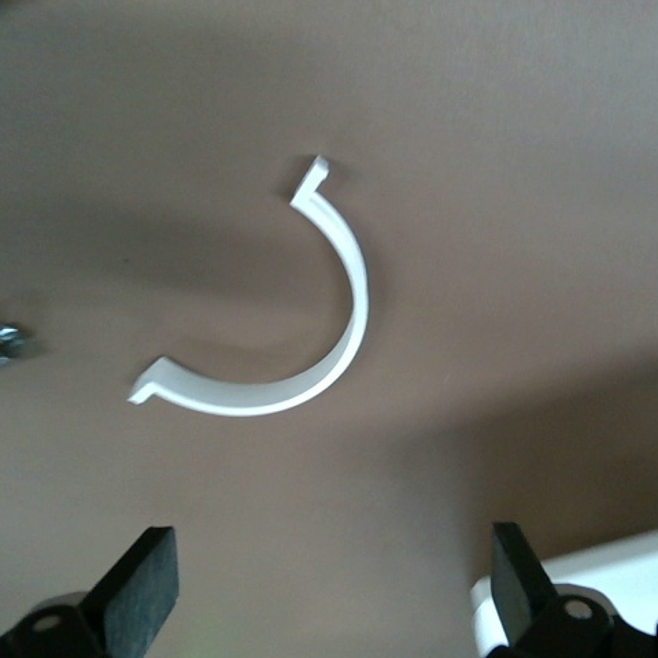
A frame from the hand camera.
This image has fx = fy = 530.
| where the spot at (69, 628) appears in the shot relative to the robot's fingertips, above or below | below |
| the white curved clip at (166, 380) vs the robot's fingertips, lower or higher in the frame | higher |
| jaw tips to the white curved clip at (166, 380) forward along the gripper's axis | 6.8 inches |
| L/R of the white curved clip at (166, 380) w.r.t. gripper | left |
